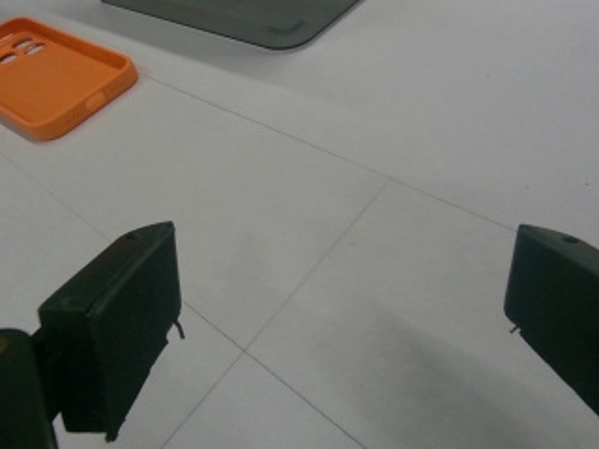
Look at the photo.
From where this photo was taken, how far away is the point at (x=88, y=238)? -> 0.182 m
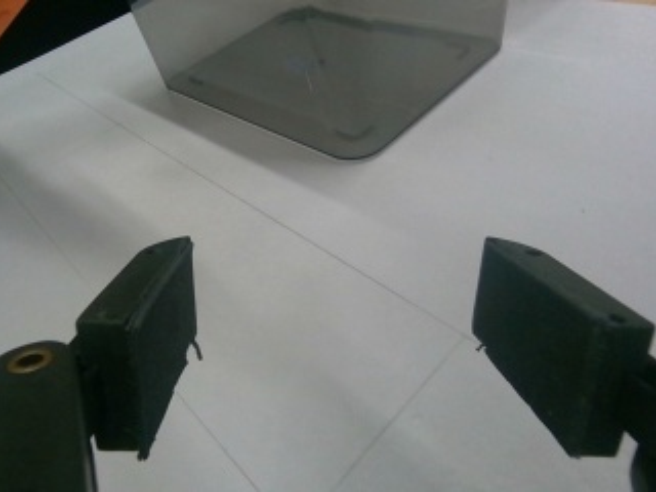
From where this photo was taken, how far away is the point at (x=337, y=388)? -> 0.169 m
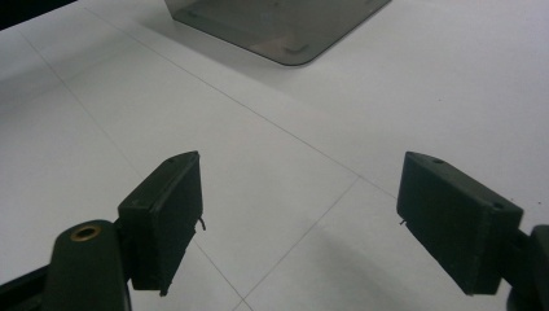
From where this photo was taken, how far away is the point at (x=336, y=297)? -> 0.129 m
